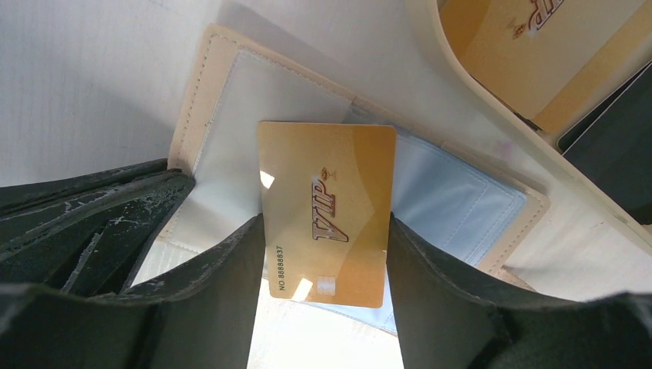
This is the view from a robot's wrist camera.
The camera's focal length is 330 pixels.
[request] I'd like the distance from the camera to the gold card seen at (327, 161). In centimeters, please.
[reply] Approximately 13.0 centimeters.
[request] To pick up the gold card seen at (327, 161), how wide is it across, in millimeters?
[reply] Probably around 52 millimeters.
